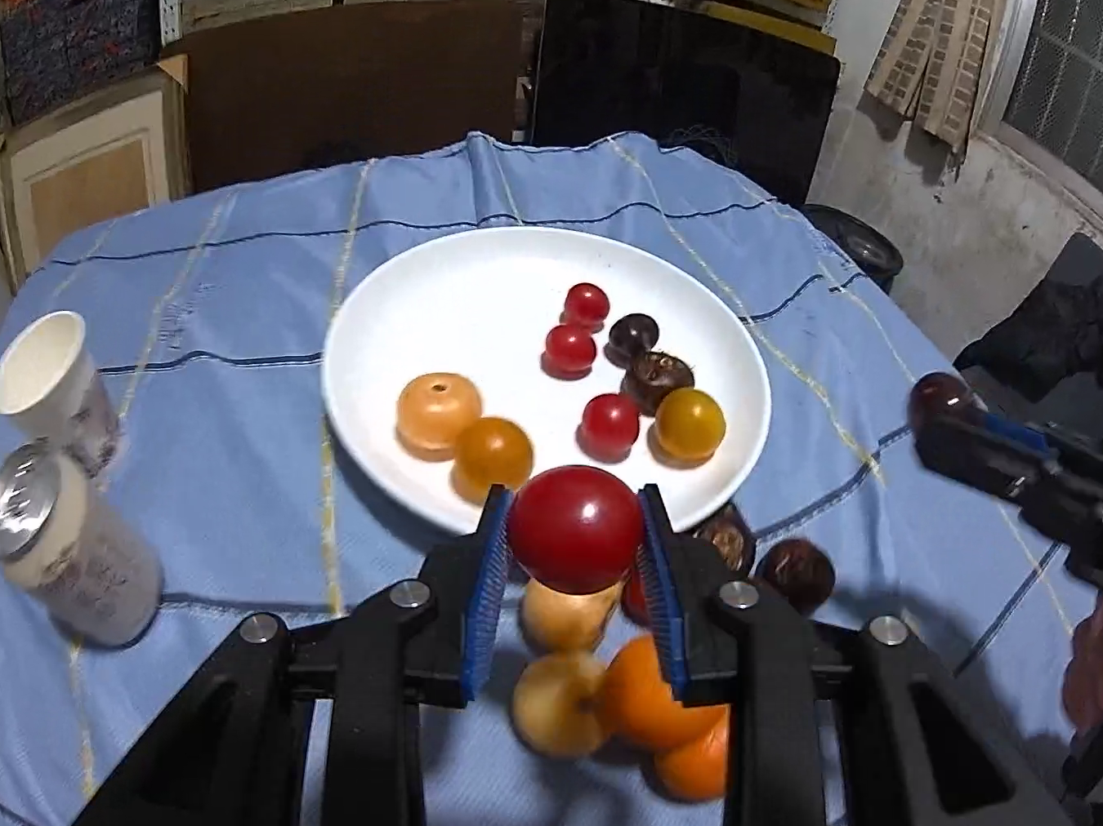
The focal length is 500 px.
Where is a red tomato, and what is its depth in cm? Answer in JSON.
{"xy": [572, 522], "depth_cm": 10.1}
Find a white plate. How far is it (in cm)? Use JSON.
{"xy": [472, 305], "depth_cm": 33.6}
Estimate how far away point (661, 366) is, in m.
0.29
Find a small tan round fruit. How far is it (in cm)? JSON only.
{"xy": [554, 714], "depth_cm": 15.1}
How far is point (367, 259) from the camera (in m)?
0.37
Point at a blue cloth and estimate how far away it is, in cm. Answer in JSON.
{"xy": [204, 301], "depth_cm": 31.2}
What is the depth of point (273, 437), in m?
0.24
